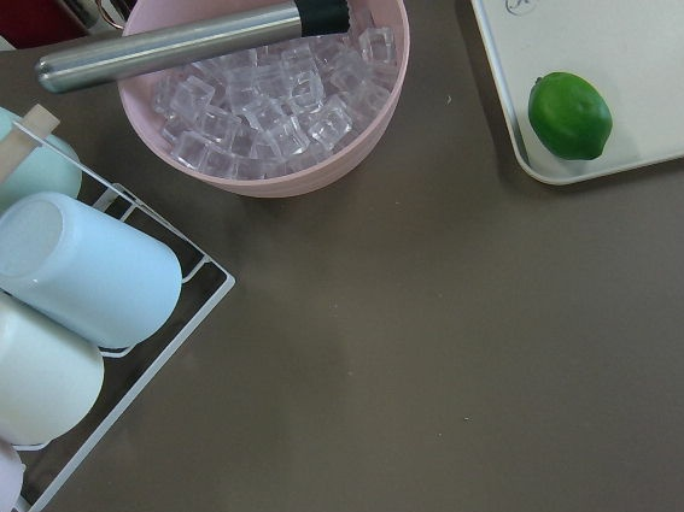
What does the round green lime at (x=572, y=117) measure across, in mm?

I'd estimate 63 millimeters.

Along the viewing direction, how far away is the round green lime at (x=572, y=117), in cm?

I'd say 39.4 centimeters.

